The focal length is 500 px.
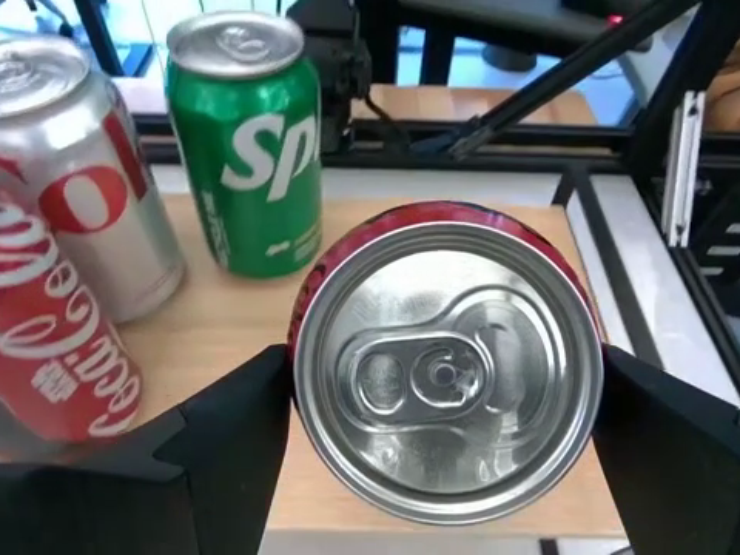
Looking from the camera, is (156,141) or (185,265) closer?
(185,265)

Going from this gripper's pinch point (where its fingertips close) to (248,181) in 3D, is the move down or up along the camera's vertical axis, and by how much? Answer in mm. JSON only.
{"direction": "up", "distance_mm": 62}

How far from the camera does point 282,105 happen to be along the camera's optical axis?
0.652 ft

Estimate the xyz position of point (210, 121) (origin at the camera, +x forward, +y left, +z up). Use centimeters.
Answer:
(19.6, 6.3, 6.2)

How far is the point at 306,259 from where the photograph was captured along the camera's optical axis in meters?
0.27

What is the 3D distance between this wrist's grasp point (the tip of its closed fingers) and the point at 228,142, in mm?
136

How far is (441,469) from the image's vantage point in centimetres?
9.0

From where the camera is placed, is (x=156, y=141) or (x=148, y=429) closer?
(x=148, y=429)

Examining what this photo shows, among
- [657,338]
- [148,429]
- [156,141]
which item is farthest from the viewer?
[156,141]

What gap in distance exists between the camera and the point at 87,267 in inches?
8.48

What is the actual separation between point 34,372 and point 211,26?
0.488 feet

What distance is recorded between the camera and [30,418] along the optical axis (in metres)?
0.17

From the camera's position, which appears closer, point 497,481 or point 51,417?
point 497,481

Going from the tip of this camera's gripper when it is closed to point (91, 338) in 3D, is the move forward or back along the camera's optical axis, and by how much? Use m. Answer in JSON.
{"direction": "forward", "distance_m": 0.069}

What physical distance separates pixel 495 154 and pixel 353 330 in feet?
1.69

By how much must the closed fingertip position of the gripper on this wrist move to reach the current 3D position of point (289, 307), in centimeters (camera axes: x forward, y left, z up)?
(15.9, 5.3, 0.4)

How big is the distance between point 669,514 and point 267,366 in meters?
0.07

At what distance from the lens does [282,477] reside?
0.698ft

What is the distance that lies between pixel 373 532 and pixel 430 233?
0.16m

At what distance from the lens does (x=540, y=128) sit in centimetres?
60.1

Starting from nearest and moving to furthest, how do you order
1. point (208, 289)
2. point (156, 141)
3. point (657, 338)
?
point (208, 289) → point (657, 338) → point (156, 141)

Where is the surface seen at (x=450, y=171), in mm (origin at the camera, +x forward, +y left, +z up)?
(563, -91, 119)

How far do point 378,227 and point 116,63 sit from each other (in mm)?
2368

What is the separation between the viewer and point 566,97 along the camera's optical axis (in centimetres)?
67.9

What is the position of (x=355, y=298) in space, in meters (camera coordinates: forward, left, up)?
(0.092, 0.003, -0.004)

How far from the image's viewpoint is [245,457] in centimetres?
7.9
